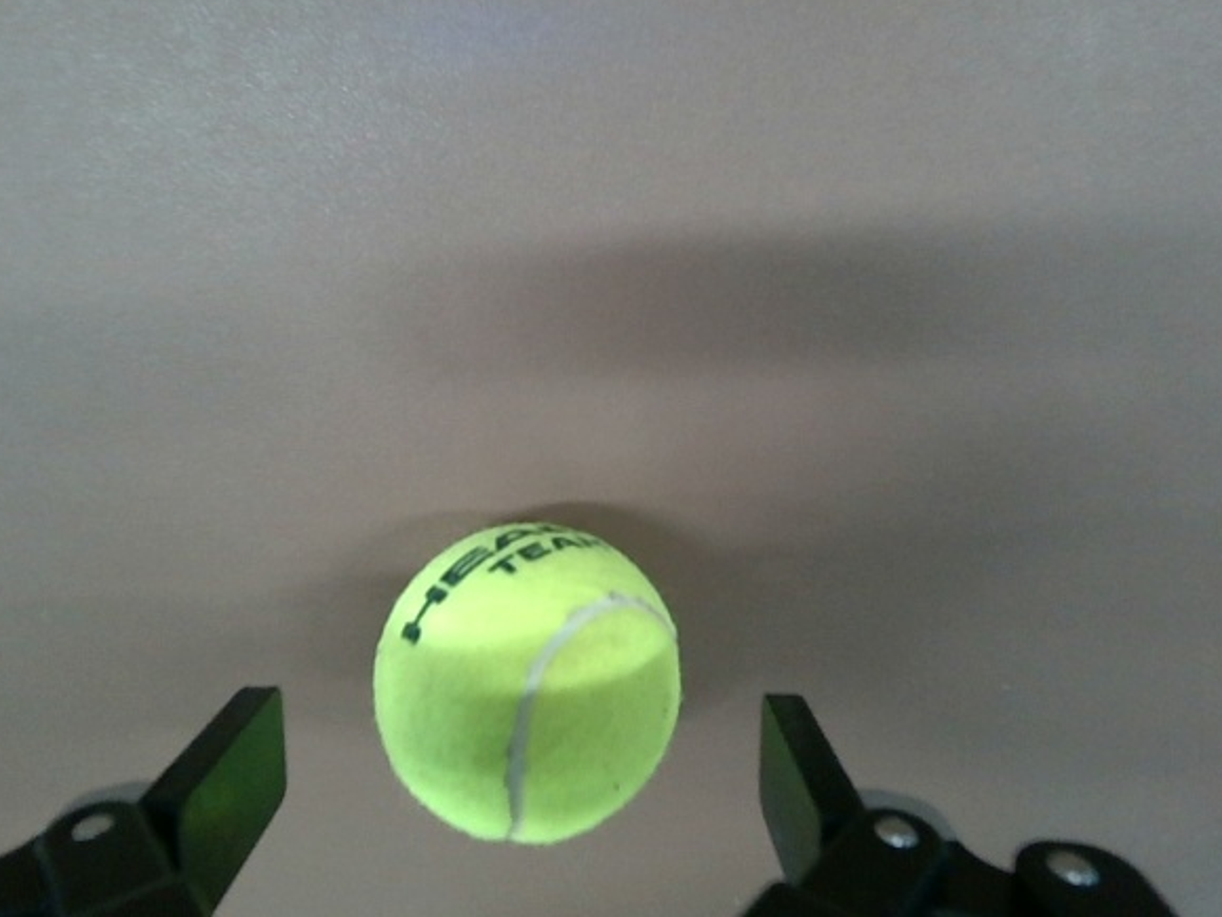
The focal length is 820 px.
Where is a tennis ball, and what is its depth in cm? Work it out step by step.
Position in the image: (527, 662)
Endpoints: (526, 523), (526, 842)
Size in the image = 842 - 523 = 319 px
Actual size ≈ 6.4 cm
Distance from the camera = focal length * actual size / size in the image = 820 * 6.4 / 319 = 16.5 cm
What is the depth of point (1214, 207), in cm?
18.7
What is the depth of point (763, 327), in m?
0.193
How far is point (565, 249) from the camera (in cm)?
18.8
